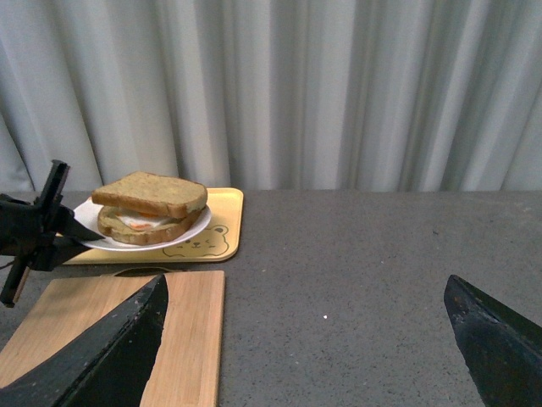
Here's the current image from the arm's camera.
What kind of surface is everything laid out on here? A dark grey tabletop
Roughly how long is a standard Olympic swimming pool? An Olympic swimming pool is 50 metres long.
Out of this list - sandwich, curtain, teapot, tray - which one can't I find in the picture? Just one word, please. Teapot
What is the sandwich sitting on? The sandwich is sitting on a white plate.
quick q: the spot at (113, 356) under 0.1 meters from the cam? Format: JSON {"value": true}
Could you estimate how far the plate seen at (196, 227) is from the camera (meters)? Round it. Format: JSON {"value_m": 0.49}
